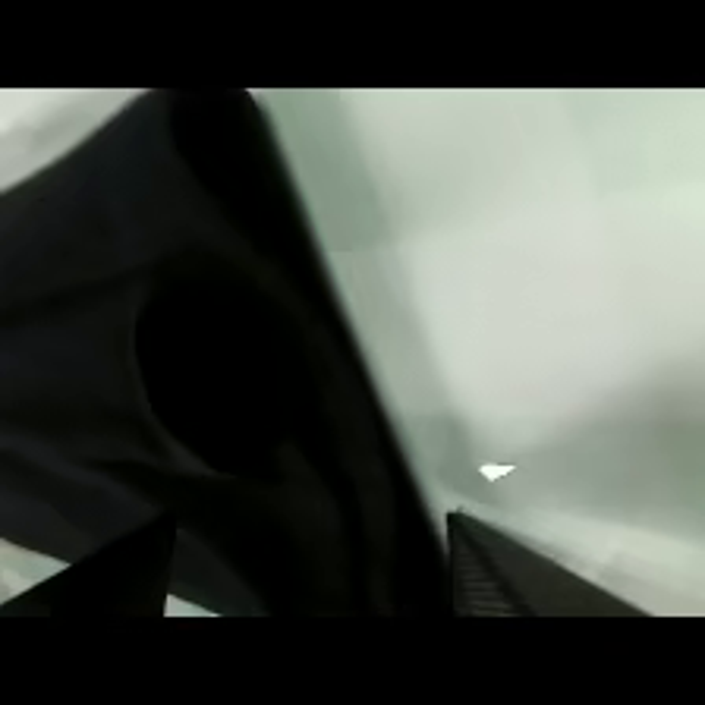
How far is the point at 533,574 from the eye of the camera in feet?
0.495

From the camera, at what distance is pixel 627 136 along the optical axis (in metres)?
0.120

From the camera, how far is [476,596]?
173 millimetres

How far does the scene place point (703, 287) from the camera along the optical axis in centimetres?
12.6

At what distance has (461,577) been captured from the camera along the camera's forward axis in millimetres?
184

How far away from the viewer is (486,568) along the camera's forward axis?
0.165 m

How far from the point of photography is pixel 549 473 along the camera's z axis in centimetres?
17.2

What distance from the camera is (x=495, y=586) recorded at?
160 mm
